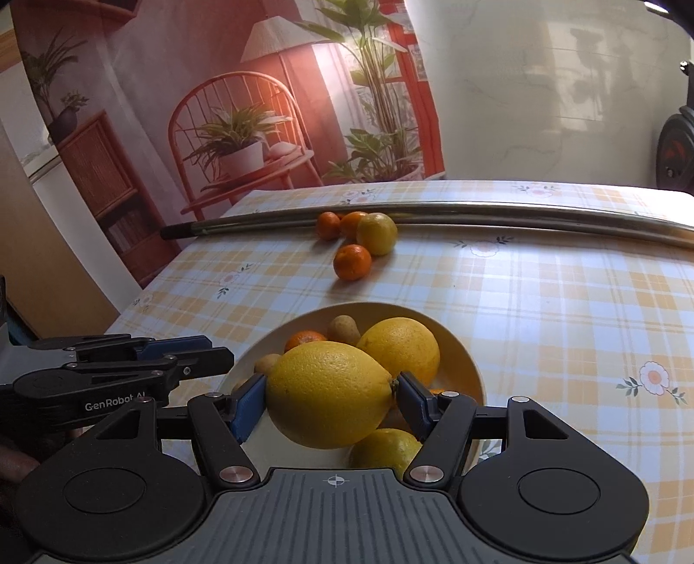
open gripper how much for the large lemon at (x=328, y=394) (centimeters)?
Something like 5.1 centimeters.
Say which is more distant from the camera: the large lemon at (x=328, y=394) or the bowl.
The bowl is the farther one.
